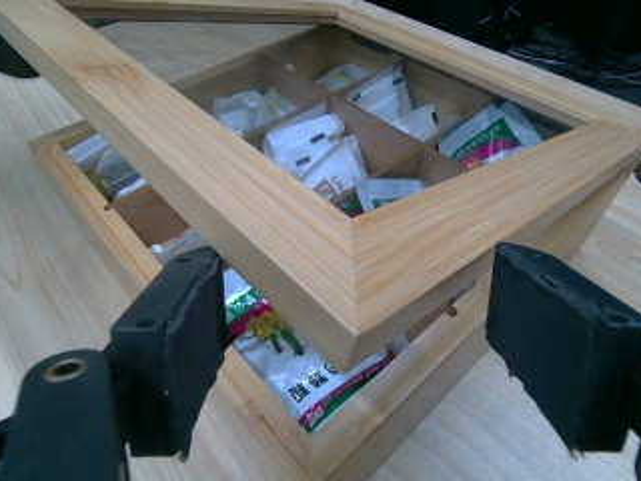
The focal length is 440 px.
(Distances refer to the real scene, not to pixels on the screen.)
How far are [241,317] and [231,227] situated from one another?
76mm

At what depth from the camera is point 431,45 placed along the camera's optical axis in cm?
28.9

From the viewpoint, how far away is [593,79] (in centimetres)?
166.9

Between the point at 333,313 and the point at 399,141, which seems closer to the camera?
the point at 333,313

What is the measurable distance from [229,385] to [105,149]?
0.159 meters

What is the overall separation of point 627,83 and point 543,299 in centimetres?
203.7

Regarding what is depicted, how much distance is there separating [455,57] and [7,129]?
1.205 ft

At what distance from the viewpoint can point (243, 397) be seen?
140mm

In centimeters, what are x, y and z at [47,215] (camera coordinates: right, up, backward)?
(-19.0, 1.7, -30.0)

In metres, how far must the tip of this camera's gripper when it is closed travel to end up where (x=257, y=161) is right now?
0.037

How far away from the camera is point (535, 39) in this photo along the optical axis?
1904 millimetres

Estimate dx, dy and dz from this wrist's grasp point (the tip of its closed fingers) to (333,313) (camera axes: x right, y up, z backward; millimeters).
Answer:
(-6, -7, 34)

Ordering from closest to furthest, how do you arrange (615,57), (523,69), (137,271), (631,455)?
(137,271)
(631,455)
(523,69)
(615,57)

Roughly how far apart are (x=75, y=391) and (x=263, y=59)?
27.5 centimetres

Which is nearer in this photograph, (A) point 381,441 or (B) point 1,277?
(A) point 381,441

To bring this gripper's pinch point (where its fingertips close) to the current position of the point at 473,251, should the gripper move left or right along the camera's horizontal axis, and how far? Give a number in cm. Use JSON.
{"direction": "right", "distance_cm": 2.6}

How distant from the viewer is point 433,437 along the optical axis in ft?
0.660

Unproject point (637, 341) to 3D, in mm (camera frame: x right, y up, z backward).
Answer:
(47, -15, -64)

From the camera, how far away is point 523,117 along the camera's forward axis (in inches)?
9.74

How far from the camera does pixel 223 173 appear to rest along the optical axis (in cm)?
10.3

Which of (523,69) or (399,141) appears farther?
(523,69)

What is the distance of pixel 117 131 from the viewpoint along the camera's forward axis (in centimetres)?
12.2

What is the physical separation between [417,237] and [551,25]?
232.8 centimetres

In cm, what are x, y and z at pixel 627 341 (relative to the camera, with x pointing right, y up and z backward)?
(4.5, -1.5, -6.4)

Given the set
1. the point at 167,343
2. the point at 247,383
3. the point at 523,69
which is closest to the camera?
the point at 167,343

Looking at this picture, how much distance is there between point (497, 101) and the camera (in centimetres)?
25.3

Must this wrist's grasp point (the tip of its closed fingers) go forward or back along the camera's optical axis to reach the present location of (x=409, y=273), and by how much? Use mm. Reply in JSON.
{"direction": "back", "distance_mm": 23}
